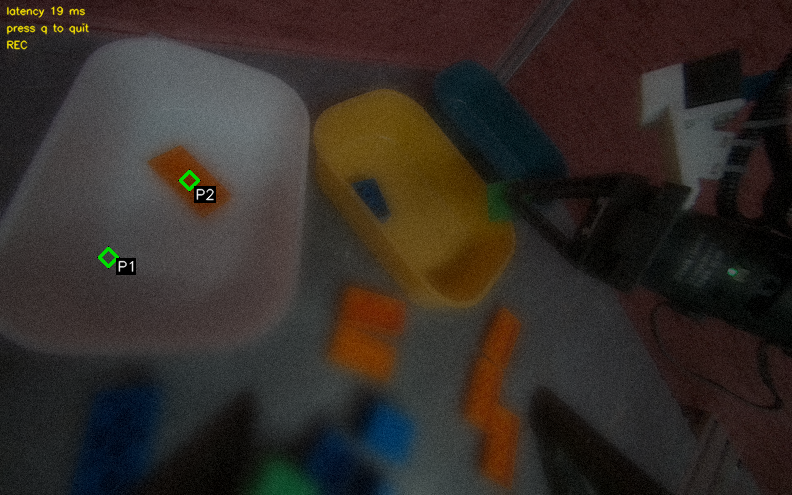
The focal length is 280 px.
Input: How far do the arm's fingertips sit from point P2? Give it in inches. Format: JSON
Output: {"value_in": 10.6}
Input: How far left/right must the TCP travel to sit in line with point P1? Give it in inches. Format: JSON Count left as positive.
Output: {"left_in": 8.8}
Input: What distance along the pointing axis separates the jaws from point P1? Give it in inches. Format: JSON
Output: {"value_in": 5.3}
